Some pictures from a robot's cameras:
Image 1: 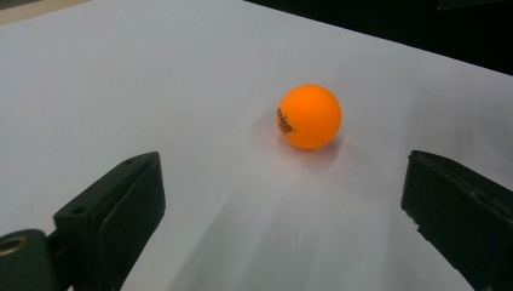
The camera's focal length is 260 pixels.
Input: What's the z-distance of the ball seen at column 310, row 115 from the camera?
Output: ~149 millimeters
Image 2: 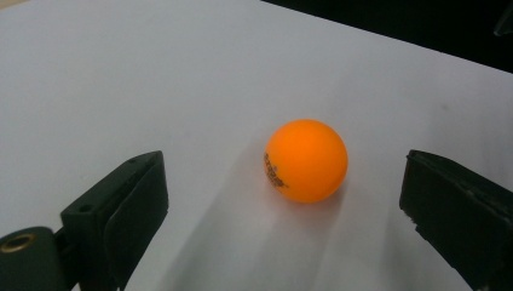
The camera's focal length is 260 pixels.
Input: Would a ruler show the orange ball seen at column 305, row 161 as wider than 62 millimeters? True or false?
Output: false
